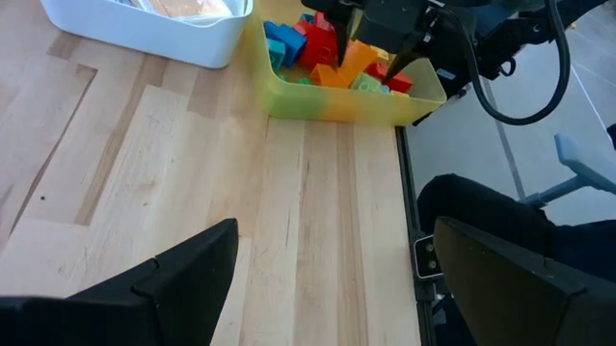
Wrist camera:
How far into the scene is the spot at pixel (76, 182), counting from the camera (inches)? 10 inches
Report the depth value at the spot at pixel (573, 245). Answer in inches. 29 inches
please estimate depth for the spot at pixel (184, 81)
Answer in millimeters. 343 millimeters
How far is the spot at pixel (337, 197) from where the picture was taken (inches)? 14 inches
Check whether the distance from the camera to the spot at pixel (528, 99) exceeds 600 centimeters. No
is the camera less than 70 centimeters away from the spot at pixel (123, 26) Yes
